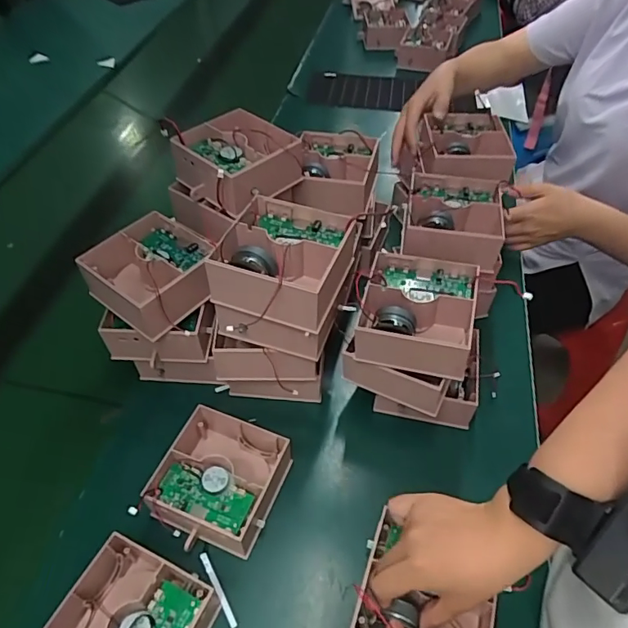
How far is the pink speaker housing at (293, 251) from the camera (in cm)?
44.3
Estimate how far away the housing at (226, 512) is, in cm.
46.9
